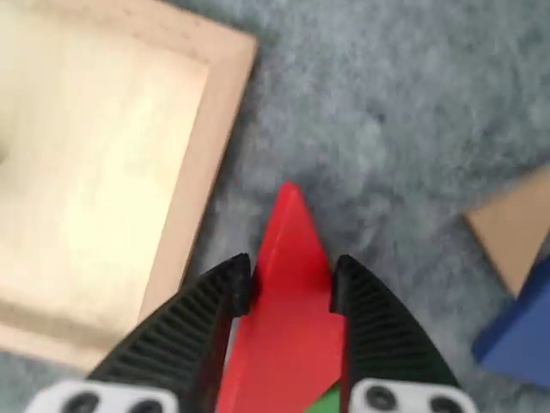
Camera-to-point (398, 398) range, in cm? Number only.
7.0
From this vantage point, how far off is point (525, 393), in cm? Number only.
15.0
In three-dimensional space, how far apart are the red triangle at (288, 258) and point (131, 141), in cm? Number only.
5.9
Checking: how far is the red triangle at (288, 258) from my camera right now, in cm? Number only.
11.1
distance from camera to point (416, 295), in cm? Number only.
13.6
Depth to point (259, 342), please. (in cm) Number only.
12.0
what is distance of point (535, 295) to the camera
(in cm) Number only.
12.6
